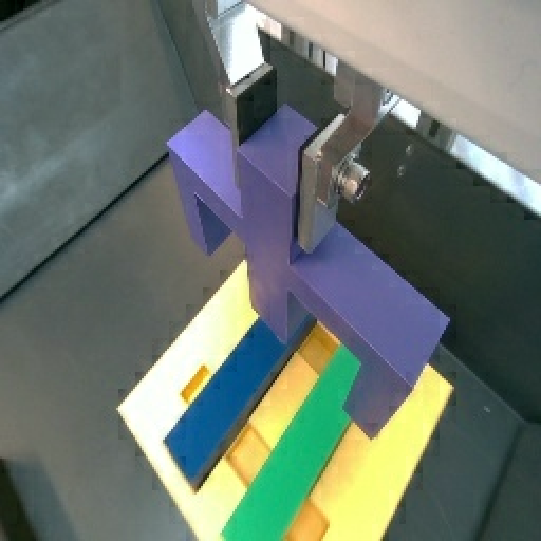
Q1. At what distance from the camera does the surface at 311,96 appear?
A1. 38.3 cm

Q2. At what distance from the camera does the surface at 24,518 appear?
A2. 32.3 cm

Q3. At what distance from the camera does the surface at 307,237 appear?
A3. 13.5 cm

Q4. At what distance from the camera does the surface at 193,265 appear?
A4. 44.2 cm

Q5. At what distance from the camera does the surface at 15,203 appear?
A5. 43.0 cm

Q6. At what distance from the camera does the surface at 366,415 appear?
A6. 17.4 cm

